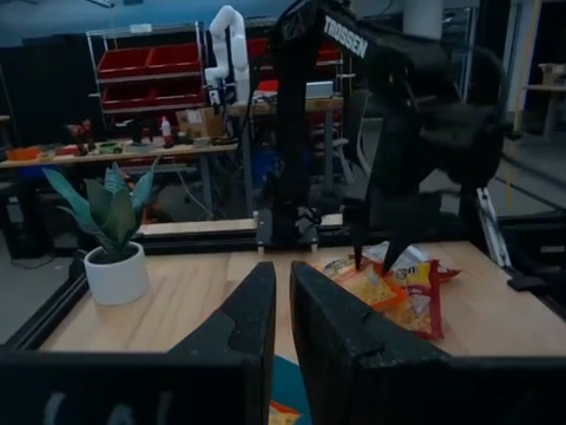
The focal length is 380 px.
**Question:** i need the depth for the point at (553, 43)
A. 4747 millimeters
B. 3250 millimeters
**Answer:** A

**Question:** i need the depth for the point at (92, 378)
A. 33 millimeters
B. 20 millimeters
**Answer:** A

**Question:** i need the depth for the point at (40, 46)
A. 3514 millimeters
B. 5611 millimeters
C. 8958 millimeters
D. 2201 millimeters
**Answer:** A

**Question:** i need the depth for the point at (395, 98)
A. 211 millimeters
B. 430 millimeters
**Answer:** B

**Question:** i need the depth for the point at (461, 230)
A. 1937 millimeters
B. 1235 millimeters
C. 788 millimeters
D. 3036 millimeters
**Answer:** C

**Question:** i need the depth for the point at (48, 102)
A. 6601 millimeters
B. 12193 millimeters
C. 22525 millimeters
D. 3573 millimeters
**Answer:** D

